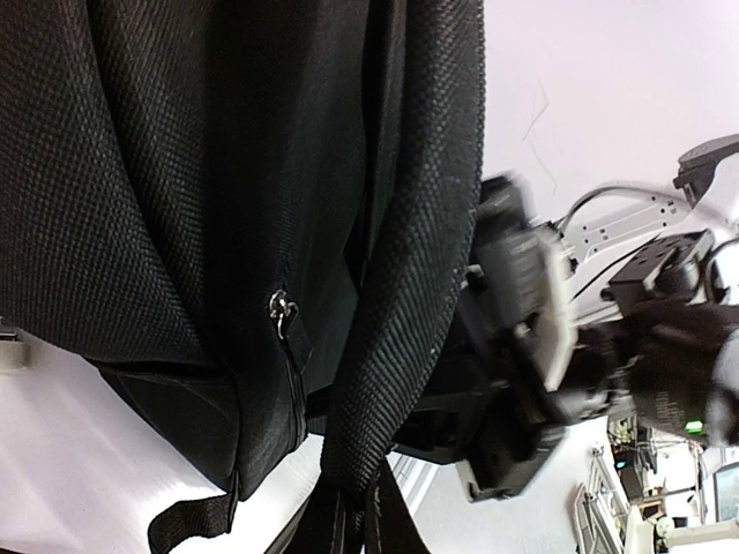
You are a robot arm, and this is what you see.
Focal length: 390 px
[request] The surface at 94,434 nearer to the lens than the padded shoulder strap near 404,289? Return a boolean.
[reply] false
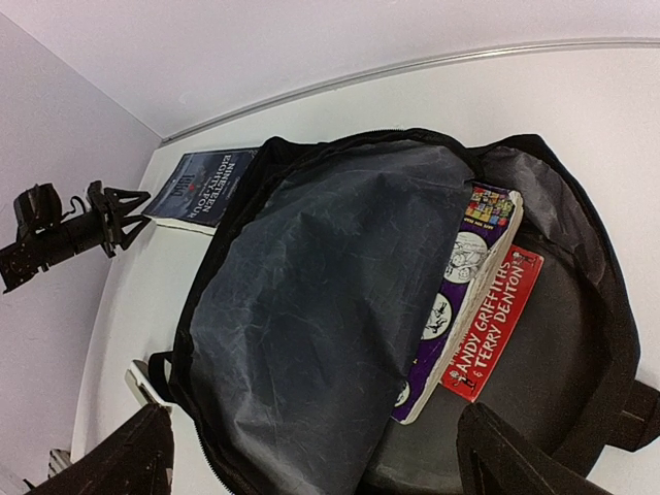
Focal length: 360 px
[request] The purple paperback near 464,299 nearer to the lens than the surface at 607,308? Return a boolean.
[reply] false
